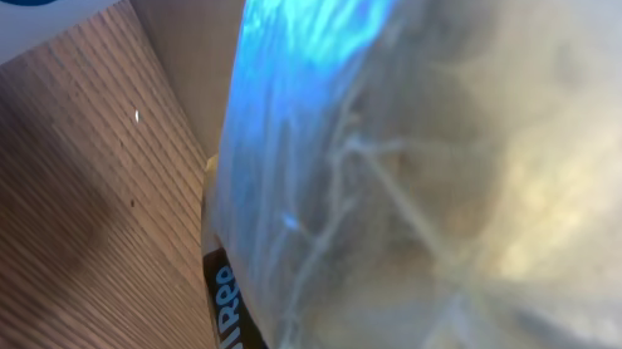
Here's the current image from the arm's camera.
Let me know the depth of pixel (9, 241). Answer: 6.1 in
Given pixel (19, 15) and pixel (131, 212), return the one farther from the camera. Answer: Pixel (131, 212)
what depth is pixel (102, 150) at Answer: 7.8 in
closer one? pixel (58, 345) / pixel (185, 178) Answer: Pixel (58, 345)
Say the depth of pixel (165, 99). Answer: 9.4 in
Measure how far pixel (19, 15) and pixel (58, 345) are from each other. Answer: 5.4 in
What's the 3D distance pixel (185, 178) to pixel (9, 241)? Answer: 4.2 in
